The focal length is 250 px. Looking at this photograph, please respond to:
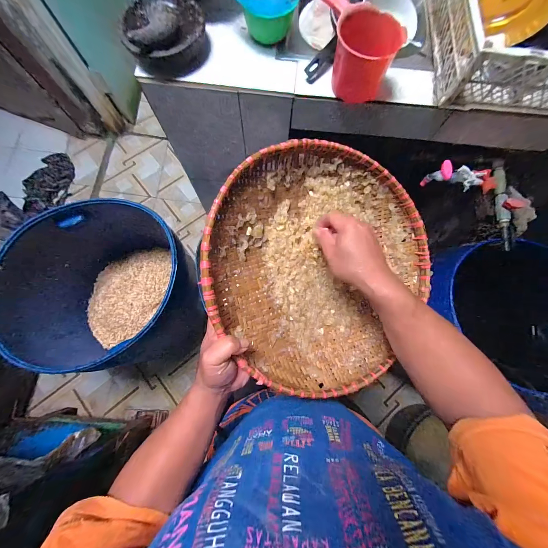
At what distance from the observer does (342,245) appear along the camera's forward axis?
34.4cm

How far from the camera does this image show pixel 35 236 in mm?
876

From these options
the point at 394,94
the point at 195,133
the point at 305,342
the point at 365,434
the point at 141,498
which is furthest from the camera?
the point at 195,133

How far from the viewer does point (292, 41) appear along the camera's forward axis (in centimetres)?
67.4

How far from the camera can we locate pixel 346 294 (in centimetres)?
46.1

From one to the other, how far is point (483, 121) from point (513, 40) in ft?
0.564

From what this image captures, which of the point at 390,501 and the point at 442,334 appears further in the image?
the point at 442,334

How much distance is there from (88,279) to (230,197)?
1.122 meters

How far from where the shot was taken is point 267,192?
1.254 feet

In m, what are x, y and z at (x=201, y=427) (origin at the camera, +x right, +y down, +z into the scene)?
(-0.093, 0.199, 0.324)

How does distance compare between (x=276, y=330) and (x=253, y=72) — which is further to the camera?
(x=253, y=72)

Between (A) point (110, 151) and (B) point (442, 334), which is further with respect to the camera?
(A) point (110, 151)

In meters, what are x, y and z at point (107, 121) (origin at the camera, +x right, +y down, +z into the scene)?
(-0.970, -0.887, 1.460)

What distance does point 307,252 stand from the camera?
432 millimetres

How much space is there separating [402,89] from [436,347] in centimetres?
63.5

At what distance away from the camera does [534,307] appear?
2.760 ft

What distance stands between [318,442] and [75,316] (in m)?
1.179

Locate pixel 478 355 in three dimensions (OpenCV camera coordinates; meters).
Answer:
(0.247, 0.099, 0.303)

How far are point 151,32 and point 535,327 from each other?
4.572 ft

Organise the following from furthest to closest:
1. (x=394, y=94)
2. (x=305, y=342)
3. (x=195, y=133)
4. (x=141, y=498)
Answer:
(x=195, y=133)
(x=394, y=94)
(x=305, y=342)
(x=141, y=498)

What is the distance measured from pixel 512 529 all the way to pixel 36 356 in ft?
4.111

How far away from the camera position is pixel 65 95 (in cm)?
130.9

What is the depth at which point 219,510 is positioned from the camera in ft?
0.709
